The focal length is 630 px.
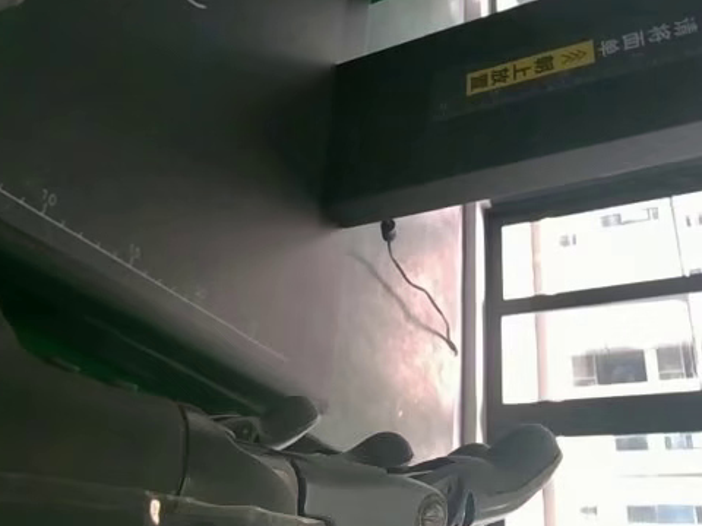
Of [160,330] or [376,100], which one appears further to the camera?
[376,100]

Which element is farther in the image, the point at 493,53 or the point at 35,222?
the point at 493,53

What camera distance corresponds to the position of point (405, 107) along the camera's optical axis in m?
0.48

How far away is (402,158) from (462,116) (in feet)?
0.17

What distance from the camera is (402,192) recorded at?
45.5cm

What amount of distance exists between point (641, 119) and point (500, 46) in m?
0.12

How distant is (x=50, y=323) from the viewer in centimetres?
28.6

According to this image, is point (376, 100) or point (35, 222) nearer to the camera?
point (35, 222)

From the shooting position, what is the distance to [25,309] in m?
0.27

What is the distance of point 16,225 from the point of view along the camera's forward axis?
0.25 metres

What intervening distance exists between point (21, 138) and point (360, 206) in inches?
10.25

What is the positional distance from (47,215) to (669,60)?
0.35 metres

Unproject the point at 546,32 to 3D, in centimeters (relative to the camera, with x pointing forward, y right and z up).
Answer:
(43.3, 13.5, 15.9)

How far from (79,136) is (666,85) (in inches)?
12.77

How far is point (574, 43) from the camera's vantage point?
0.42 metres

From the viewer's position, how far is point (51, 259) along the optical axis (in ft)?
0.85

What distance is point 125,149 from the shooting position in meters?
0.31

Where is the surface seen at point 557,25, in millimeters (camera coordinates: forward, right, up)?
(430, 143, 163)

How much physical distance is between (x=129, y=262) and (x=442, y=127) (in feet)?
0.81

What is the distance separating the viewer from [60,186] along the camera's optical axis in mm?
270

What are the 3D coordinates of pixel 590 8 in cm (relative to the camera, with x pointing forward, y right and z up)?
(42.0, 16.1, 17.2)
